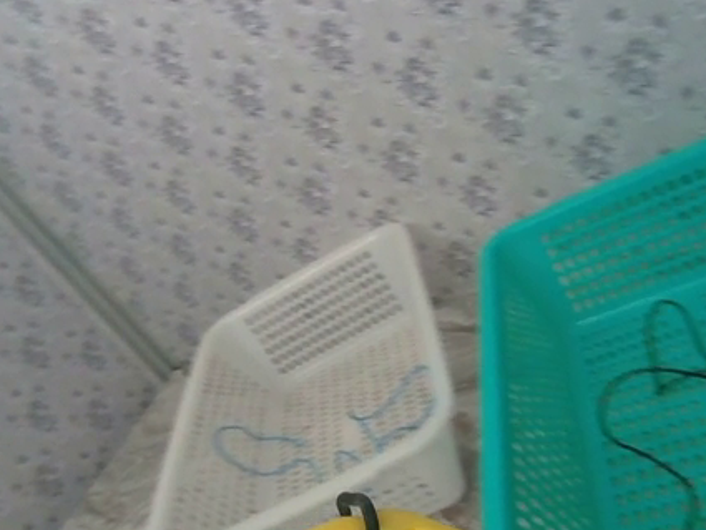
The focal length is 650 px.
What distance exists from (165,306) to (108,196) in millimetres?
186

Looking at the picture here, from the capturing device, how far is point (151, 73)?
0.705 meters

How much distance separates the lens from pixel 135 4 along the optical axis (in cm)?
66.0

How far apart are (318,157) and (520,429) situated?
0.394 meters

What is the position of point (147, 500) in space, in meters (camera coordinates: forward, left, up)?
(0.735, 0.237, -0.272)

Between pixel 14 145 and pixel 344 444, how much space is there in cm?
59.2

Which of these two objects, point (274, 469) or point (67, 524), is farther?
point (67, 524)

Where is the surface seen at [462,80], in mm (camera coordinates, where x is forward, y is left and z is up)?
(588, -98, 165)

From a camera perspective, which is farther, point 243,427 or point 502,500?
point 243,427

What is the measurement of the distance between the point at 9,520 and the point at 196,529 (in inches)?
17.04

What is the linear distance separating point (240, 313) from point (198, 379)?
4.09 inches

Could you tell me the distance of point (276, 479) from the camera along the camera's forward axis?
0.618m

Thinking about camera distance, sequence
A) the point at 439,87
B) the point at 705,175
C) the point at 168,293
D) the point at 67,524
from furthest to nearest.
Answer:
the point at 168,293 > the point at 67,524 > the point at 439,87 > the point at 705,175

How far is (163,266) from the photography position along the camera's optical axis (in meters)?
0.896

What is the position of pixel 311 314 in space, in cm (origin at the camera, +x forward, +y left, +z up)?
(73.4, 4.7, -5.7)

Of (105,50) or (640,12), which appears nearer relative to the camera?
(640,12)

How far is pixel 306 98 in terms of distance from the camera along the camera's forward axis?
2.156 feet

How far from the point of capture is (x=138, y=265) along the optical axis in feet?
2.993

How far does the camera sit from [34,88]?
0.777 meters

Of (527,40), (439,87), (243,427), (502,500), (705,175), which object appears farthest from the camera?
(243,427)

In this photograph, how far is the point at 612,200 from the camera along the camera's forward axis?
0.520 meters

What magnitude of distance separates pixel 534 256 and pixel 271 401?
342 millimetres

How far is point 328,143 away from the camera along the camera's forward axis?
0.679 metres
